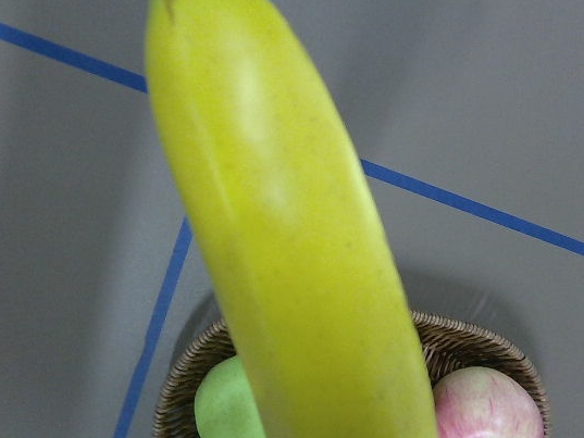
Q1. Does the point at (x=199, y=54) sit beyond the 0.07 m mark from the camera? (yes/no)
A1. yes

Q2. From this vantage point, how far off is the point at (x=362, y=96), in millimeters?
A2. approximately 367 mm

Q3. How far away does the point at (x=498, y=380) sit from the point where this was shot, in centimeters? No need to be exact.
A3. approximately 37 cm

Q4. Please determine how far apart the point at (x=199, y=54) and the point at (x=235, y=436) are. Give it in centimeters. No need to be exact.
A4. approximately 28 cm

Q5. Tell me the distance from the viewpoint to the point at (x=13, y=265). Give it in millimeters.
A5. approximately 372 mm

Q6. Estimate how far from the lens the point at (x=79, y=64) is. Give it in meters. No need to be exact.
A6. approximately 0.35 m

